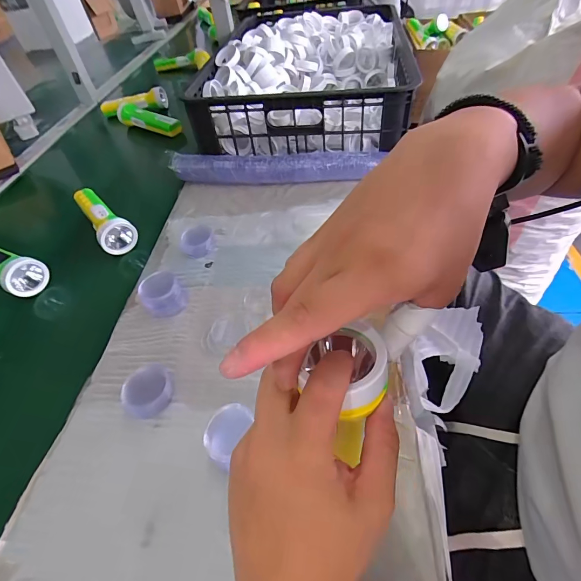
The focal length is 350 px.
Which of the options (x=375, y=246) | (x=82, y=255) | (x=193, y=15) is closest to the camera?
(x=375, y=246)

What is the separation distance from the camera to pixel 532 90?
268 millimetres

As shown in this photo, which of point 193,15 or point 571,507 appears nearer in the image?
point 571,507

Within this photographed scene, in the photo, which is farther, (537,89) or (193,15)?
(193,15)

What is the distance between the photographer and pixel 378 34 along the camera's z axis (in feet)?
2.599

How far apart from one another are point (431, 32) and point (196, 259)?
4.101ft

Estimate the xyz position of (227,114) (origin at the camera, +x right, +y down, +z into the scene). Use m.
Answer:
(-0.104, -0.294, 0.565)

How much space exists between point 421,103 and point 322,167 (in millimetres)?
790

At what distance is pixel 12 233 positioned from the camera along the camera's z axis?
37.11 inches

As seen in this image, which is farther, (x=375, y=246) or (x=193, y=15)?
(x=193, y=15)

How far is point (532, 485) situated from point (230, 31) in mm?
1008

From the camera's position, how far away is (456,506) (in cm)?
39.1

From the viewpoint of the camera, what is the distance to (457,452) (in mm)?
429

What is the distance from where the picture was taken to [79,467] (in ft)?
1.099

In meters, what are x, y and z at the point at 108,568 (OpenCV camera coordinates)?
(-0.139, 0.210, 0.291)

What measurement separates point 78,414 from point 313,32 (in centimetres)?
84.9

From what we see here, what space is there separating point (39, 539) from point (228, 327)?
9.19 inches

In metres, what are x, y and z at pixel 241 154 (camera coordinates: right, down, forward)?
(-0.090, -0.256, 0.638)

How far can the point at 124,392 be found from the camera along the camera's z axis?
35.4cm

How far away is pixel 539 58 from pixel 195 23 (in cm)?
169.7

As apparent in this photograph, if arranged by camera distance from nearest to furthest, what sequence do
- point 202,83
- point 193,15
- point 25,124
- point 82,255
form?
1. point 202,83
2. point 25,124
3. point 82,255
4. point 193,15

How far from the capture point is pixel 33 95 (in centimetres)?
105.9

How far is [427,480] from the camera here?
1.025ft
